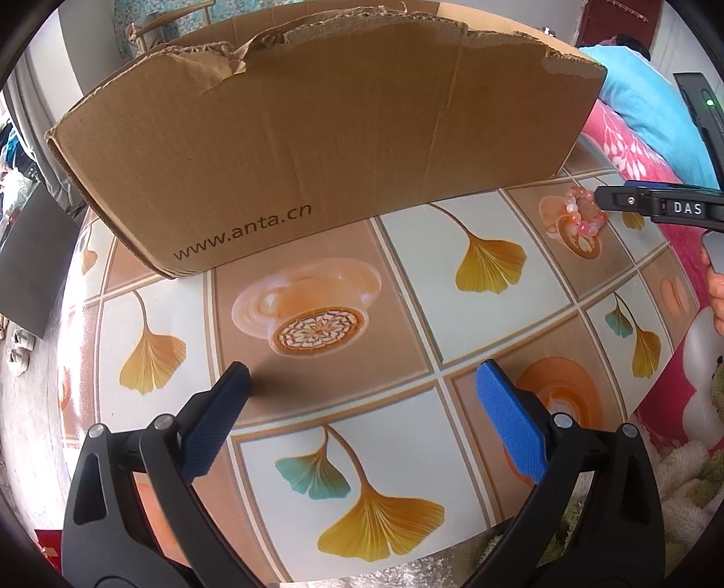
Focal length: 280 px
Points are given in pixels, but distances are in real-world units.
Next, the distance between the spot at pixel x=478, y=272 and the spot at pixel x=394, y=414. 8.3 centimeters
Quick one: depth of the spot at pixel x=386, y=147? 11.2 centimeters
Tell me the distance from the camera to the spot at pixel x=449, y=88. 9.0 centimeters
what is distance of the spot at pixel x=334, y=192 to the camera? 12.6 centimeters
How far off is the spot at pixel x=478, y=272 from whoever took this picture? 13.7 centimeters
